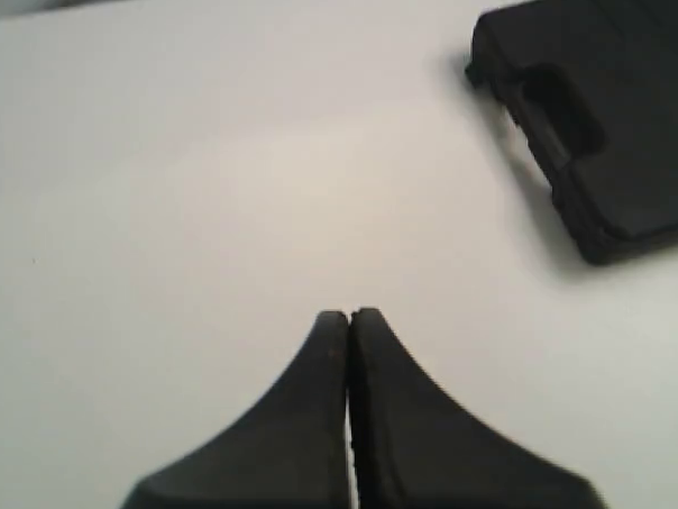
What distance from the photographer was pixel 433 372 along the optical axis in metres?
0.444

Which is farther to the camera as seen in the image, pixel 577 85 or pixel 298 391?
pixel 577 85

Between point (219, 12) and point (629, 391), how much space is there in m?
0.560

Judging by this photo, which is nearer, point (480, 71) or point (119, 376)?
point (119, 376)

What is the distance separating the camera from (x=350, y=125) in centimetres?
54.8

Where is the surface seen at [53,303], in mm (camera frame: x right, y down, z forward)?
(-251, 43, 495)

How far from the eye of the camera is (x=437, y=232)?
1.616 ft

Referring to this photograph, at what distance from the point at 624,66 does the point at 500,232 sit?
0.599ft

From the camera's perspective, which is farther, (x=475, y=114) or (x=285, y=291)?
(x=475, y=114)

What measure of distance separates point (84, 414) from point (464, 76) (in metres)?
0.466

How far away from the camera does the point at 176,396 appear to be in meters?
0.454

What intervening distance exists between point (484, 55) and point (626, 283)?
0.803 feet

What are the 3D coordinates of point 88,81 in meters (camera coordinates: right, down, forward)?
(-0.273, -0.188, 0.600)

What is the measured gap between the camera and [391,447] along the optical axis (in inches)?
2.63

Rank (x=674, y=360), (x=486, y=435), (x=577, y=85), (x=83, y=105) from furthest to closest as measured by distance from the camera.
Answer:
(x=83, y=105), (x=577, y=85), (x=674, y=360), (x=486, y=435)

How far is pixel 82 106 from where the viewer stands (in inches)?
23.03

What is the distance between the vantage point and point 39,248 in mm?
519

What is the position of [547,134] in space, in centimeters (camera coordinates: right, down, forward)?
(18.4, -10.6, 48.3)

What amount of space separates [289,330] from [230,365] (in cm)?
5.4

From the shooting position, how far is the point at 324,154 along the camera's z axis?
0.536 meters

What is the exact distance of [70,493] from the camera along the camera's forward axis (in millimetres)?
432

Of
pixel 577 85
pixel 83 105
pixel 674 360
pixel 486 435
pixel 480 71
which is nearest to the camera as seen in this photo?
pixel 486 435
